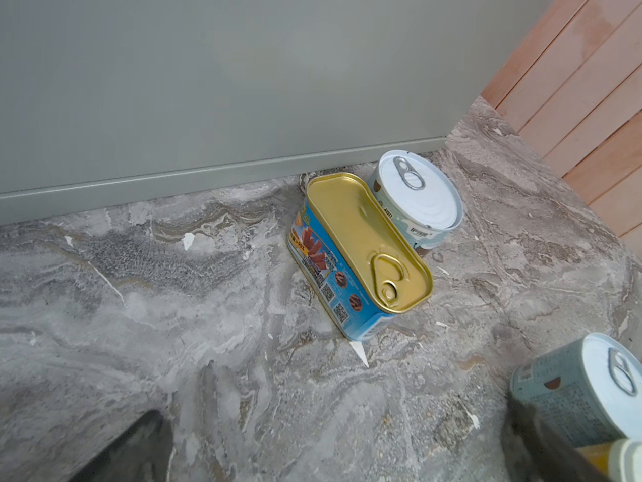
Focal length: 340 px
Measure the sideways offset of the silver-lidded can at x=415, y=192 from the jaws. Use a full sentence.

The left/right gap between the gripper fingers and the silver-lidded can at x=415, y=192 measures 6.5 centimetres right.

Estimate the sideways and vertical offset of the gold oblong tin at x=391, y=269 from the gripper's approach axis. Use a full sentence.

In the end effector's frame, pointing the fingers straight at the gold oblong tin at x=391, y=269 calls for a shift of 4.0 centimetres right and 3.1 centimetres down.

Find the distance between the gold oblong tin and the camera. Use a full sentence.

The camera's distance to the gold oblong tin comes out to 21.7 centimetres.

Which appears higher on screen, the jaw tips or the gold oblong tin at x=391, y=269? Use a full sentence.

In the picture, the gold oblong tin at x=391, y=269 appears higher than the jaw tips.

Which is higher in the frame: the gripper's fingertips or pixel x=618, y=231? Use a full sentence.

Pixel x=618, y=231 is higher in the frame.

